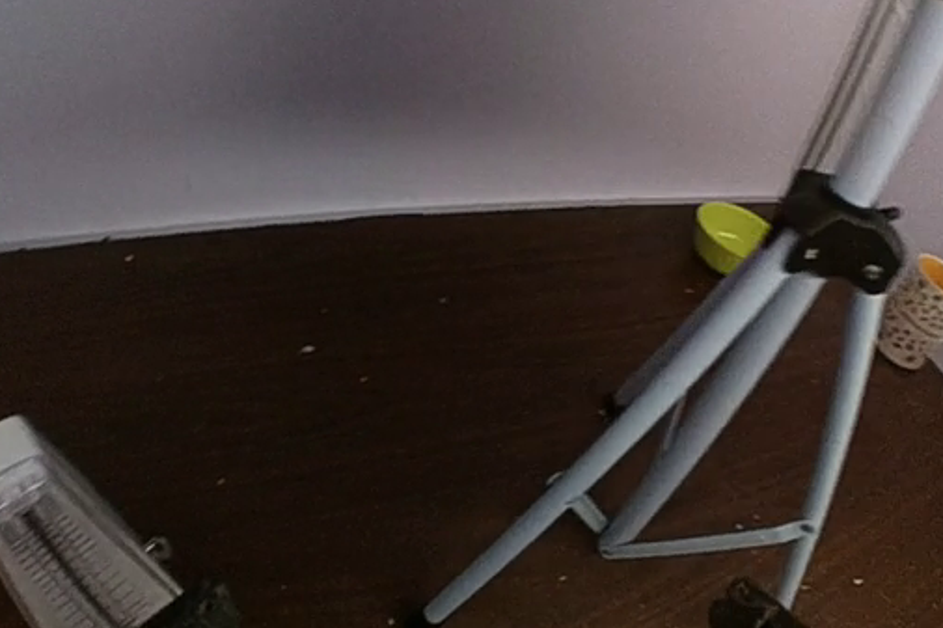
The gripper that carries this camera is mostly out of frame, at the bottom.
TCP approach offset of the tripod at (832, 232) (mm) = 133
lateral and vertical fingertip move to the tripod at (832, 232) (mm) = right: 130; up: 25
